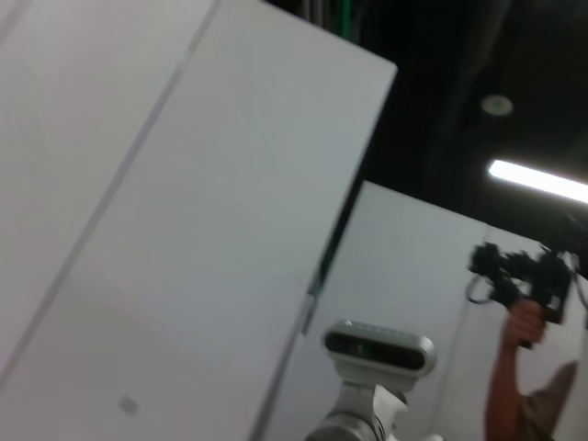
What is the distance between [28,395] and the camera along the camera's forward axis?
2.745 ft

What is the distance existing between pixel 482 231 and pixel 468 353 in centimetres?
38.4

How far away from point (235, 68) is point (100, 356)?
0.592 meters

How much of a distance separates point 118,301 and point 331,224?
1.330 ft

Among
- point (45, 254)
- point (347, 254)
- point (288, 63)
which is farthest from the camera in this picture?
point (347, 254)

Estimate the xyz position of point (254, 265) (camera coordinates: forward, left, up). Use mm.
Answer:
(978, 59, -75)

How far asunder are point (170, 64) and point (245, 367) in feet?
1.853

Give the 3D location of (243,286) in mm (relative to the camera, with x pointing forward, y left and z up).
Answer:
(961, 76, -109)

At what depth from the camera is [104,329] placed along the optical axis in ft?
2.908

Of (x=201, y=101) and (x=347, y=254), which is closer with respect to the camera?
(x=201, y=101)

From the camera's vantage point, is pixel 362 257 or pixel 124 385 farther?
pixel 362 257

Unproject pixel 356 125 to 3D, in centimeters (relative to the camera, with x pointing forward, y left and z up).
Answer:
(114.7, -14.1, 20.0)

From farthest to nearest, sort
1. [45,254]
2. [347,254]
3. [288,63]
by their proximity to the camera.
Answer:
[347,254]
[288,63]
[45,254]

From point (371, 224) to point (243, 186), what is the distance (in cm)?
82.4

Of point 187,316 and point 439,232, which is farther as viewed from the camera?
point 439,232

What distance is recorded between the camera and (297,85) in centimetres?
113.4

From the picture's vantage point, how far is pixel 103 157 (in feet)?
2.973

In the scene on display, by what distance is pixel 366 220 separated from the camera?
1771 mm

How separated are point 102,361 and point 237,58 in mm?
621

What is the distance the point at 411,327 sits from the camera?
1.708 meters

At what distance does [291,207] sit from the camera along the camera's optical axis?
103.8 cm

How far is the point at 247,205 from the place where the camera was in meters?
1.014

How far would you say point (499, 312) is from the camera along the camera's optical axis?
1.754m
